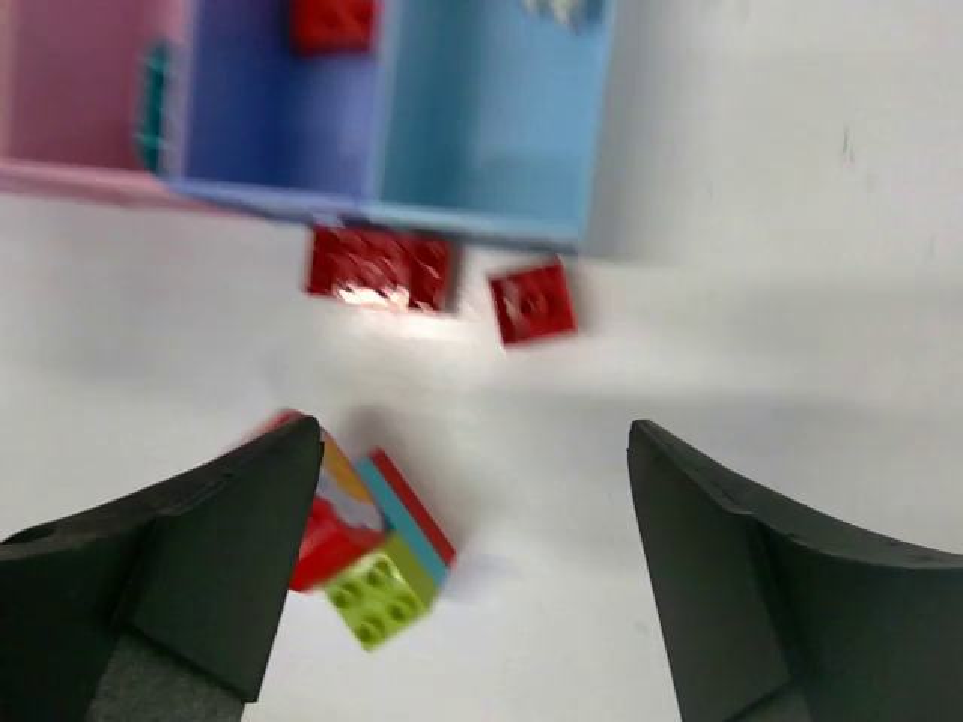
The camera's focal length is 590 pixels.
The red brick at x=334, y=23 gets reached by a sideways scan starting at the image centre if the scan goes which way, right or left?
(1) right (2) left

2

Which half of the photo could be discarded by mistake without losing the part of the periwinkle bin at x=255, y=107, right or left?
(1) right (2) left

1

